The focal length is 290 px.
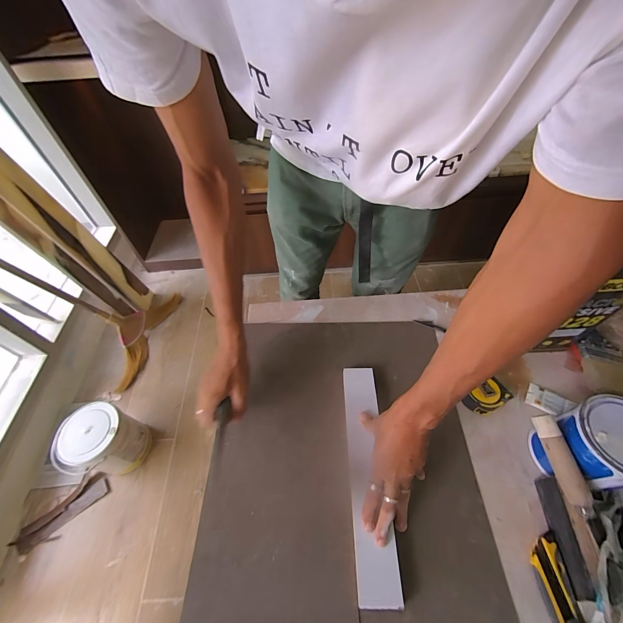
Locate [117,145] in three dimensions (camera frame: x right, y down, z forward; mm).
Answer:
(-856, -729, 1292)

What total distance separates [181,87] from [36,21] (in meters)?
1.218

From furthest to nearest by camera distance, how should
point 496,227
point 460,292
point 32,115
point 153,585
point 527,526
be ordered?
point 32,115 → point 496,227 → point 153,585 → point 460,292 → point 527,526

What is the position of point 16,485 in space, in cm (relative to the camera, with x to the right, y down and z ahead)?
(-93.8, 55.4, 93.3)

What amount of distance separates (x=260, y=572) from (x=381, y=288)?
555 millimetres

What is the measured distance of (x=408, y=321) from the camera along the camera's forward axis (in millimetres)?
609

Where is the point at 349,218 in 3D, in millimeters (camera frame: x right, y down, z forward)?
(72, -175, 553)

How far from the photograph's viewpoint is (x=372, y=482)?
0.399 m

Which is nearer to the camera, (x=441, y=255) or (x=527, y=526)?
(x=527, y=526)

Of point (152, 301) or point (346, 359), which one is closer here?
point (346, 359)

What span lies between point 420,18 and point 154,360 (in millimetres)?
1317

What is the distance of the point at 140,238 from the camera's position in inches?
55.77

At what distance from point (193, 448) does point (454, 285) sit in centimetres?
127.7

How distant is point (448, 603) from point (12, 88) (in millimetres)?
2041

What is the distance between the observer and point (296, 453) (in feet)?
1.579

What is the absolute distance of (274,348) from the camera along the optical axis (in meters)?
0.587

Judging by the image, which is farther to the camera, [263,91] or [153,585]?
[153,585]

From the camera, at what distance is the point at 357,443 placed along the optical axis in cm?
46.6

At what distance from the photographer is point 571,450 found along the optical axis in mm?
382

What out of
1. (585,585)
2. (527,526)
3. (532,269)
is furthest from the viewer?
(527,526)

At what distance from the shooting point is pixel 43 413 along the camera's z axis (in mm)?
1039

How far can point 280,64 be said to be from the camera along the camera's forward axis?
0.182m

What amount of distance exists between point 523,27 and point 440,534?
20.75 inches
